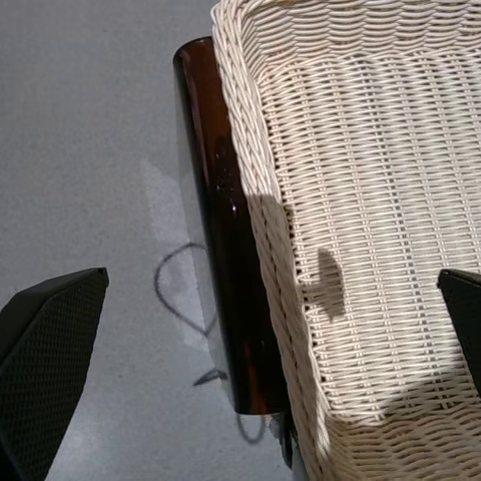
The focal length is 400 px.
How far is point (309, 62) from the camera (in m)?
0.265
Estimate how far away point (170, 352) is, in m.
0.630
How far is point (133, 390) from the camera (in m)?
0.625
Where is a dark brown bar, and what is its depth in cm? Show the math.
Pixel: (226, 251)
Opposite edges: (198, 39), (263, 414)
Size in the image = √((263 - 198)² + (414 - 39)²) = 381 px
Actual size ≈ 26.9 cm
Depth = focal length × actual size / size in the image = 400 × 26.9 / 381 = 28.2 cm
